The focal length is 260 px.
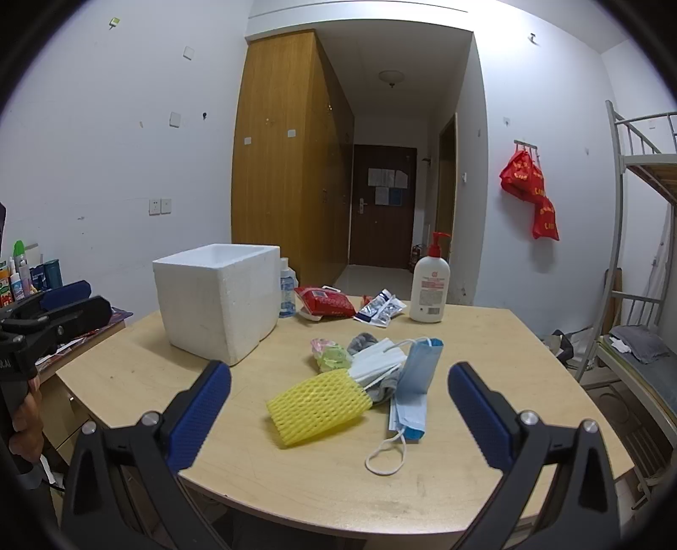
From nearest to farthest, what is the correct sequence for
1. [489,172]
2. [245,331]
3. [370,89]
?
[245,331] → [489,172] → [370,89]

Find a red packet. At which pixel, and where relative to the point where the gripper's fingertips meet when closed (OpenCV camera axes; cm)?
(326, 303), offset (-2.8, -0.5, 40.6)

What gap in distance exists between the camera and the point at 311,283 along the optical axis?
7.396 feet

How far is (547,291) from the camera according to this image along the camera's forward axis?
147.8 centimetres

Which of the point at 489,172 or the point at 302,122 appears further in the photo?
the point at 302,122

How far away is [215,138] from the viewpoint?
144.7cm

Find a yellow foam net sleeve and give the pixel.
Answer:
(317, 405)

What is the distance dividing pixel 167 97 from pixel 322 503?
174.2 cm

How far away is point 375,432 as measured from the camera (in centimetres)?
26.3

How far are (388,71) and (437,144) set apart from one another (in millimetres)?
1175

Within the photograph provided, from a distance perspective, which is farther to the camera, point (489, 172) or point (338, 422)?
point (489, 172)

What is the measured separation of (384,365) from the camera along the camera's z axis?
348 mm

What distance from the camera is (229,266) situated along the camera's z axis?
0.34 metres

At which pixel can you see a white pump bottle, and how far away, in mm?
[430, 284], 526 mm

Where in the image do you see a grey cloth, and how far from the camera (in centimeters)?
(363, 339), 43.1 centimeters

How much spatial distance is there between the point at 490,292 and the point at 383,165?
3054 millimetres

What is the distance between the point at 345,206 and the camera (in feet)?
12.05

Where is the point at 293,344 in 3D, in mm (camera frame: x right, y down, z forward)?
(-81, 100, 453)

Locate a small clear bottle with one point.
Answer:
[287, 288]

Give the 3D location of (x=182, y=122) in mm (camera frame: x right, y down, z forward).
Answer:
(-935, -990, 1102)

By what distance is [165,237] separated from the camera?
1210 millimetres

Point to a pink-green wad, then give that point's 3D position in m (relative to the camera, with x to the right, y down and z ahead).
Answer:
[329,354], at (-0.014, 0.094, 0.360)

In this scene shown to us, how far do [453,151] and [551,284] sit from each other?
5.639ft
